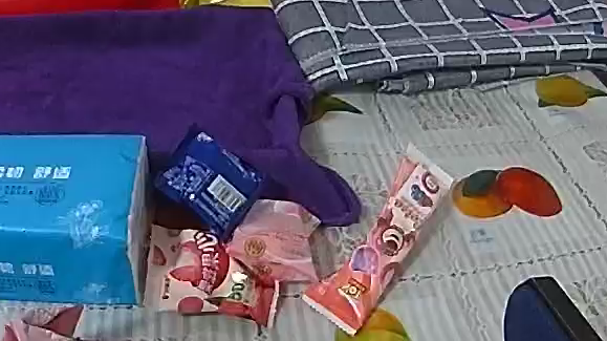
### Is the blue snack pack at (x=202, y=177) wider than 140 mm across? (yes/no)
No.

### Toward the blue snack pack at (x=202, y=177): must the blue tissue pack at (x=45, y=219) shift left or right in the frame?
Right.

